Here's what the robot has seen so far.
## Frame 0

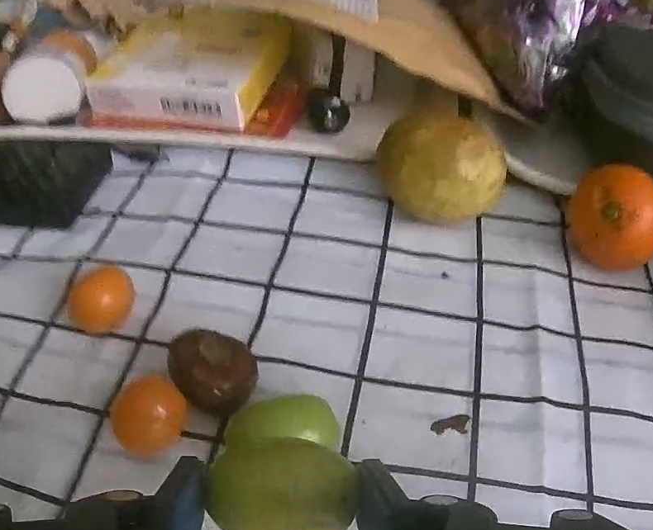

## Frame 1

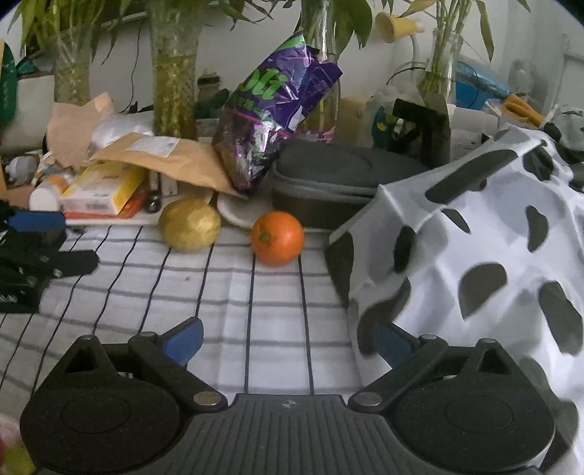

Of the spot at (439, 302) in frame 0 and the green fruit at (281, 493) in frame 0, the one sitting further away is the spot at (439, 302) in frame 0.
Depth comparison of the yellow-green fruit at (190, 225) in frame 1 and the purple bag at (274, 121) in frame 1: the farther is the purple bag.
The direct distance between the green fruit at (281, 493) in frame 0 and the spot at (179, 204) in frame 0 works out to 22 centimetres.
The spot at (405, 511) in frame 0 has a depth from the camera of 10 centimetres.
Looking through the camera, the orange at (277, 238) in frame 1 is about 24 centimetres away.
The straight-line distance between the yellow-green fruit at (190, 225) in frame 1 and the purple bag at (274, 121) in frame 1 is 16 centimetres.
